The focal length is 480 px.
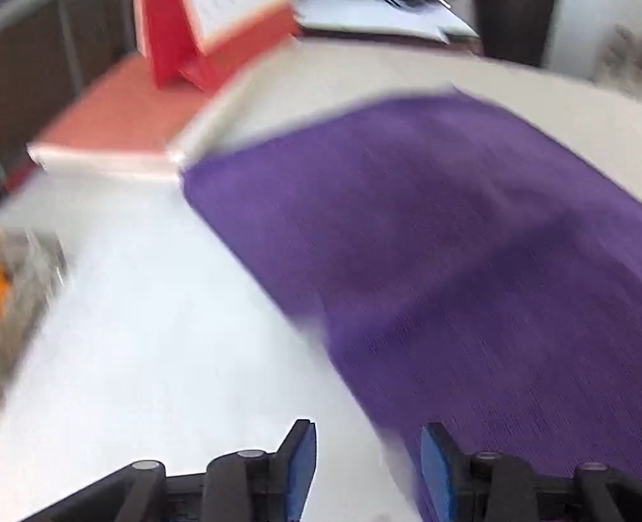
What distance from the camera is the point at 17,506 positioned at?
0.203 m

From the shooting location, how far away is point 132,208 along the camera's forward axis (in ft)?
1.176

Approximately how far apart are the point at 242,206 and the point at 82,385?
16.6 cm

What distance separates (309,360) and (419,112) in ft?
0.905

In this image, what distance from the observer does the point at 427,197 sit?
13.45 inches

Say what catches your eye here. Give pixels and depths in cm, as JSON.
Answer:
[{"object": "purple towel", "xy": [520, 279], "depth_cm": 28.5}, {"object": "pale table", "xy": [153, 344], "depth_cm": 27.2}]

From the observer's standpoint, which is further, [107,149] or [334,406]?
[107,149]

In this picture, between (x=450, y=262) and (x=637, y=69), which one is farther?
(x=637, y=69)

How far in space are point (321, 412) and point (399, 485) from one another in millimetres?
55

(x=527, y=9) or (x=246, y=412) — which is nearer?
(x=246, y=412)

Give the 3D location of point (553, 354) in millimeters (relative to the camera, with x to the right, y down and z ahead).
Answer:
(131, 51, 247)

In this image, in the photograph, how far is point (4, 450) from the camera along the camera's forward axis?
0.226 metres

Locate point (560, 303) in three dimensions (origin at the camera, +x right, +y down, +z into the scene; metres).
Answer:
(0.147, 0.023, 0.271)

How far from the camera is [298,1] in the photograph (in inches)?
28.57

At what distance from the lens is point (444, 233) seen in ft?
1.034

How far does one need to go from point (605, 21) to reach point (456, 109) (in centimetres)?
167.5

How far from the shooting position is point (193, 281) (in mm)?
302

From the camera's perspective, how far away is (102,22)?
44.4cm
